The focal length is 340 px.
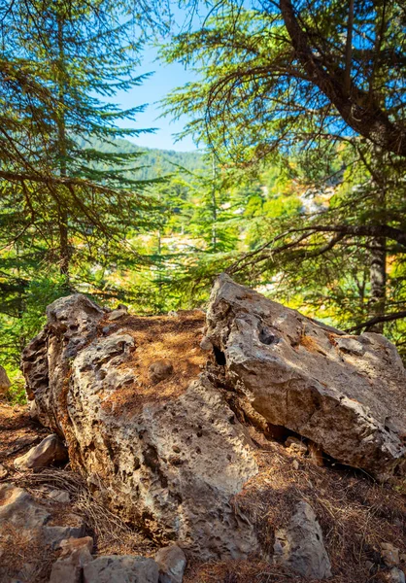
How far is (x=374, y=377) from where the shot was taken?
285 cm

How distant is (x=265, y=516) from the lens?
1928 mm

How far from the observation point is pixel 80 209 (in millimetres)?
4109

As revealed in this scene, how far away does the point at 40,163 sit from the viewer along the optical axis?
380 cm

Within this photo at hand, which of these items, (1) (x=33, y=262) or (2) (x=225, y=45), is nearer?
(2) (x=225, y=45)

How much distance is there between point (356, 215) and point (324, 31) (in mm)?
2540

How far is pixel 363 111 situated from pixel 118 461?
3.99 meters

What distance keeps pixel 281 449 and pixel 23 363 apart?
8.65 feet

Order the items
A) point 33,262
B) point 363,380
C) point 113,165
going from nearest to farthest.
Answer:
1. point 363,380
2. point 33,262
3. point 113,165

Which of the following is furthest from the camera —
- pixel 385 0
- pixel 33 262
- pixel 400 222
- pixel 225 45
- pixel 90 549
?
pixel 33 262

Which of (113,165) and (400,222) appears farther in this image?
(113,165)

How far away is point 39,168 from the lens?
158 inches

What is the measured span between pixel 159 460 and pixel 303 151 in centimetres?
482

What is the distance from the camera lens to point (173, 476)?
205 cm

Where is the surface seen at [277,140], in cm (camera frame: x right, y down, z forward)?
(104, -211, 473)

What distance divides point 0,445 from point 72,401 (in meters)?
0.83

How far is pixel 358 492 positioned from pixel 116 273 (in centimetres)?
820

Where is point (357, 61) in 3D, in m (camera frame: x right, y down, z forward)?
(1.68, -2.50, 3.69)

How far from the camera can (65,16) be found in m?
3.40

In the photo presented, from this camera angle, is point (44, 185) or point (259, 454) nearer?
point (259, 454)

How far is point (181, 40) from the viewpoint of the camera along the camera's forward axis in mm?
4246

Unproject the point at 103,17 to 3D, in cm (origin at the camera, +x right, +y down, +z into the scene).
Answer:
(-106, -290, 361)

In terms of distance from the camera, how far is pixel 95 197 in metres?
4.26
